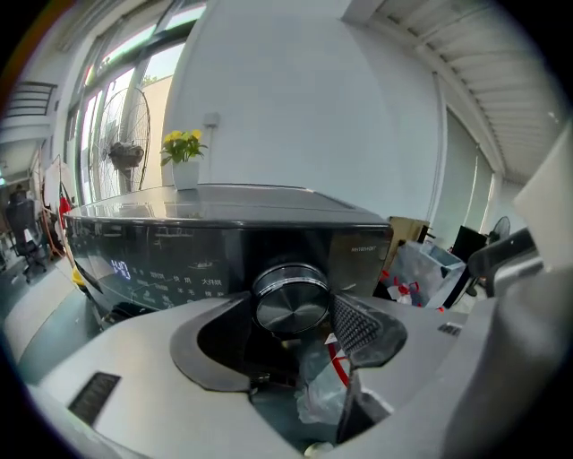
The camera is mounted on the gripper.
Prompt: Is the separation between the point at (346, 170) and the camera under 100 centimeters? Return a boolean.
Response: true

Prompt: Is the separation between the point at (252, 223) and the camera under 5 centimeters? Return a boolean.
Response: false

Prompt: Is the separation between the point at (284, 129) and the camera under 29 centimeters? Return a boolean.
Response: false

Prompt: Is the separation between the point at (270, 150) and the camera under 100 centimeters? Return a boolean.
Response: true

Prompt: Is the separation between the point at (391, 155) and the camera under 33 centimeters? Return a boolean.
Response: false

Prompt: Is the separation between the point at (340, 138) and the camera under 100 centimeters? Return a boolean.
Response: true

